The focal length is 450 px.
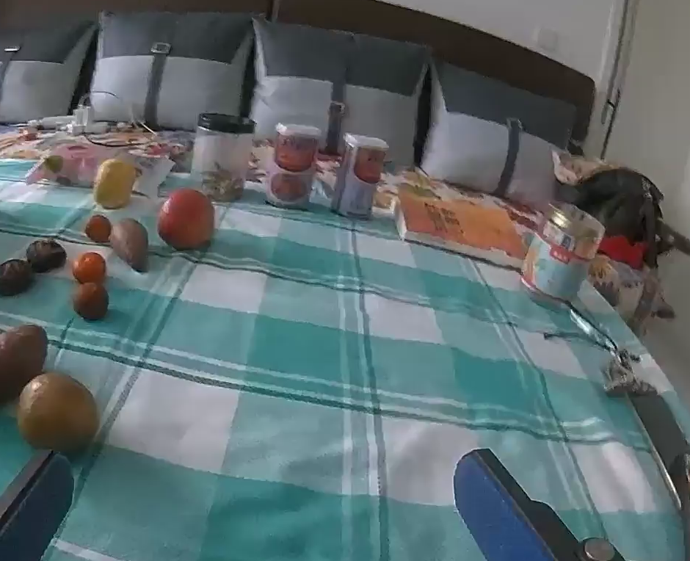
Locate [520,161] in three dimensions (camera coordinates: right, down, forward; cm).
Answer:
(60.7, -40.7, 142.2)

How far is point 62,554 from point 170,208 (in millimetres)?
356

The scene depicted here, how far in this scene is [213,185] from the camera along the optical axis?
0.64m

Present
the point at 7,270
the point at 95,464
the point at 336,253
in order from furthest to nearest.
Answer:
the point at 336,253
the point at 7,270
the point at 95,464

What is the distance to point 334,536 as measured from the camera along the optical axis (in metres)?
0.22

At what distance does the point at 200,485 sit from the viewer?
22.6 cm

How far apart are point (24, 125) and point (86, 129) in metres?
0.28

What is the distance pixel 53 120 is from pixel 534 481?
1.53m

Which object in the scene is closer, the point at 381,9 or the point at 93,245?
the point at 93,245

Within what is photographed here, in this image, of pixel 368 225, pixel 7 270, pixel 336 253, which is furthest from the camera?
pixel 368 225

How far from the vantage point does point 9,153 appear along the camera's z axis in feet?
3.00

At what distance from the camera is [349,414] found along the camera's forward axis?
1.015 feet

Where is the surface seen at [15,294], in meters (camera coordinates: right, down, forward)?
(-0.292, 0.007, 0.327)

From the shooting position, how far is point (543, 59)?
1.51m

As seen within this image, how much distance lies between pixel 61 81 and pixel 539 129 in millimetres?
1668

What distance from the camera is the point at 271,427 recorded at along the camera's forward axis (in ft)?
0.92

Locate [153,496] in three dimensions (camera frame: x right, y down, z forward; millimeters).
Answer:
(-101, 117, 209)

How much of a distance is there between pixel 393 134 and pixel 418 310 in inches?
42.90

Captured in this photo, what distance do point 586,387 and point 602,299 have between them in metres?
0.28

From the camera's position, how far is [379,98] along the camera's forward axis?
1371 millimetres

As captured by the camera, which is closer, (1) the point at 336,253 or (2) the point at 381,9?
(1) the point at 336,253

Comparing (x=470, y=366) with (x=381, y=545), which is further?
(x=470, y=366)

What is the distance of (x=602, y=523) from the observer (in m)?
0.26
